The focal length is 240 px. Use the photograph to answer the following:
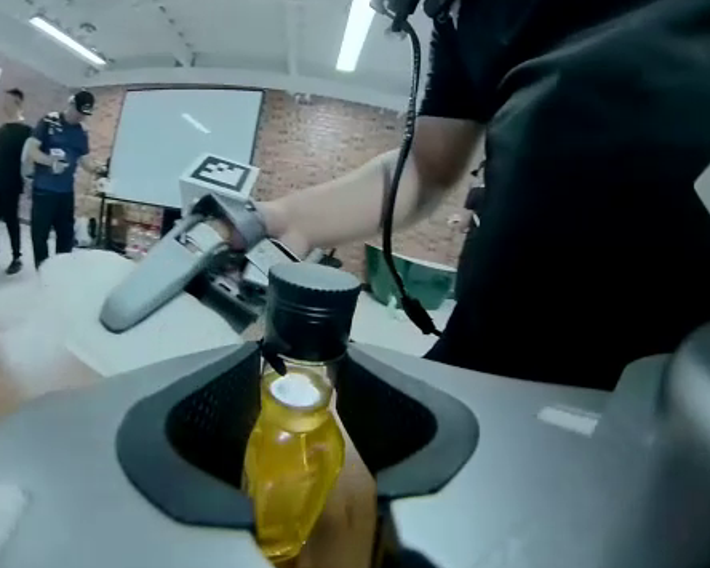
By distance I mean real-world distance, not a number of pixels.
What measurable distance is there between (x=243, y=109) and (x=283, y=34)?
1.693m

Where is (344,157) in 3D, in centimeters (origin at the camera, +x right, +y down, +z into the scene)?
(-8.7, -162.0, 285.3)

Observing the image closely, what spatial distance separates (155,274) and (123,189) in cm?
195.5

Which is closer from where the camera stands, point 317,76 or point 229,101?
point 229,101

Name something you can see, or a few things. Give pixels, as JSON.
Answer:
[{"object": "black cap", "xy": [314, 308]}]

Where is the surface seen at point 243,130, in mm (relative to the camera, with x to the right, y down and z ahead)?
(-697, -987, 1240)

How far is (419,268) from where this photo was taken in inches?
108.29

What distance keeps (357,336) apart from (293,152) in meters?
2.302

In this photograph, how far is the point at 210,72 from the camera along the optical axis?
1989 mm

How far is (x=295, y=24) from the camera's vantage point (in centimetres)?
141.9

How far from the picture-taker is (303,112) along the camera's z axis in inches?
100.32

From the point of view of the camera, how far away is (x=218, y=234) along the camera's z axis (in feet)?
0.548

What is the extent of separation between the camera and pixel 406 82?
8.719ft

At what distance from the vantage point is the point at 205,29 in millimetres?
1412

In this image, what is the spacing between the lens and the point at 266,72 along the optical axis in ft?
7.291

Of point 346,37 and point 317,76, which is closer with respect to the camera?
point 346,37

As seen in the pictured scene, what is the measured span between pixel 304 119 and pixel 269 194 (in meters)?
1.109
